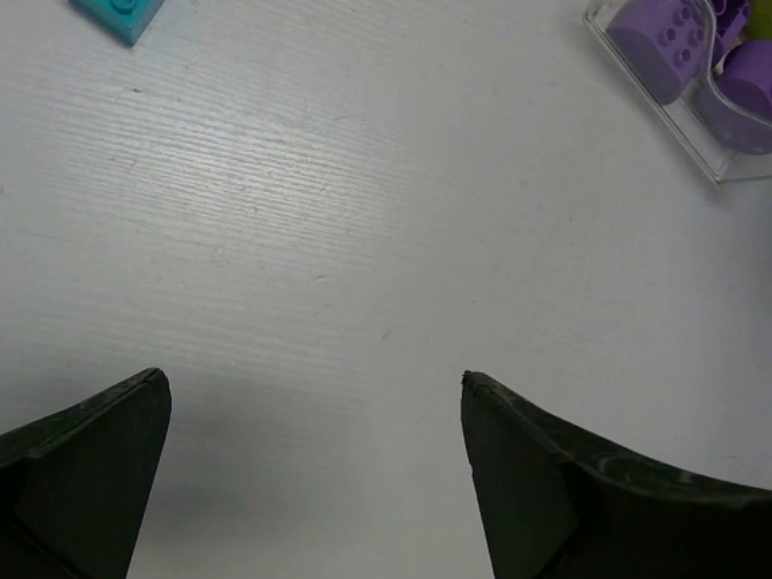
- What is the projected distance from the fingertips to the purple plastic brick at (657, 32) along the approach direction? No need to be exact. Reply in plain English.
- Measured along the approach axis, the fingertips are short of the purple plastic brick at (657, 32) by 24cm.
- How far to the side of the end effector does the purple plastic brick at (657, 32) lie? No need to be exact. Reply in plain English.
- The left/right gap between the gripper fingers and the purple plastic brick at (657, 32) measures 19cm right.
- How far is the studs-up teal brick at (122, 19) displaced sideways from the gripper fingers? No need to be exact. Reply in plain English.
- The lateral shift required before the jaws line up with the studs-up teal brick at (122, 19) is 8cm left.
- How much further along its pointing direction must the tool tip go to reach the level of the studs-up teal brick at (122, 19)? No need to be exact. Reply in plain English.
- The gripper's remaining advance to be level with the studs-up teal brick at (122, 19) is 16cm.
